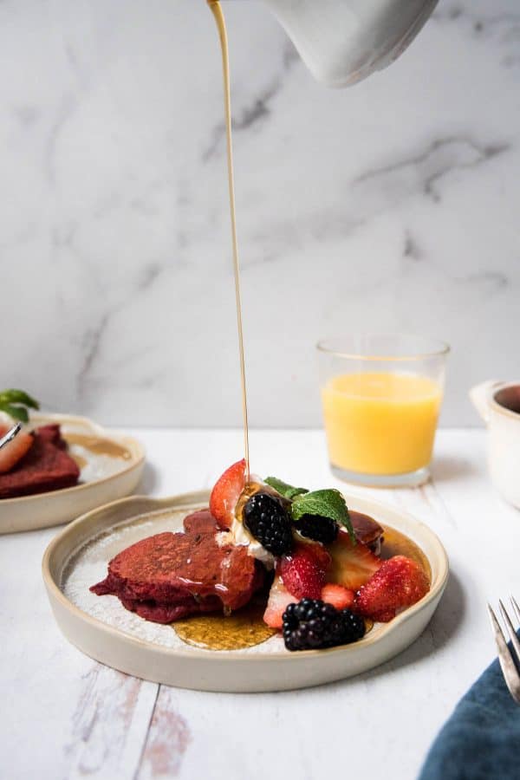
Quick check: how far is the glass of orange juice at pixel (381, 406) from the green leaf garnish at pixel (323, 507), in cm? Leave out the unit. 17.2
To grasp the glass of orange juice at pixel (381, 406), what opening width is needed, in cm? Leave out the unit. 7.1
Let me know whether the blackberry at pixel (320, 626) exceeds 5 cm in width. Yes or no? no
